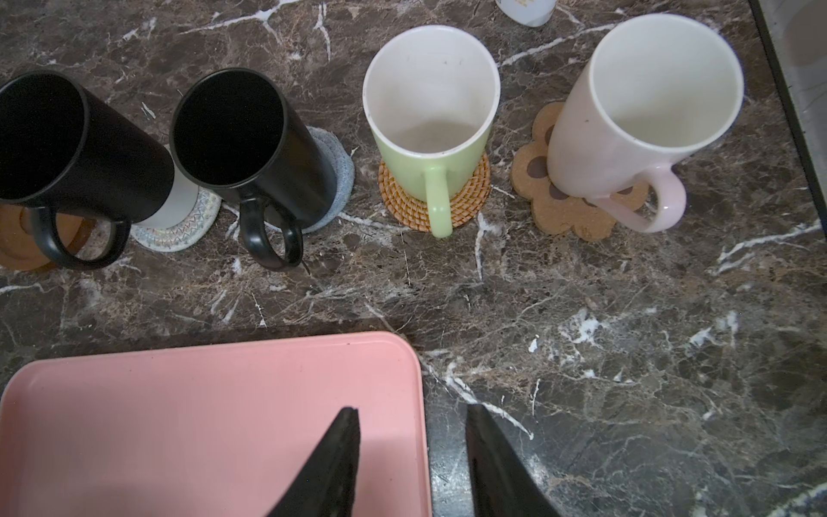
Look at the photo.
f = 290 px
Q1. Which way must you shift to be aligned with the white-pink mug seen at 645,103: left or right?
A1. Right, no doubt.

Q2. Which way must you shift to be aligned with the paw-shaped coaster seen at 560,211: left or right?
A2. Right, no doubt.

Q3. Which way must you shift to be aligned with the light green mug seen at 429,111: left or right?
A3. Right, no doubt.

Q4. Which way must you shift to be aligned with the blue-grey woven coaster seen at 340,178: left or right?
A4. Left, no doubt.

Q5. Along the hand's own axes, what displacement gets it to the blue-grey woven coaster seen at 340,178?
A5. You'd move 7.2 cm left, 2.6 cm up and 21.8 cm forward.

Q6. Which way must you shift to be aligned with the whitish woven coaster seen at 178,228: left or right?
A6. Left, no doubt.

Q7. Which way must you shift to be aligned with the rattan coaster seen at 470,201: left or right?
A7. Right, no doubt.

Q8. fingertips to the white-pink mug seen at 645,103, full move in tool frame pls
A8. In the gripper's frame, the offset from the fingertips to the white-pink mug seen at 645,103 is 16.6 cm right, 8.7 cm up and 17.2 cm forward.

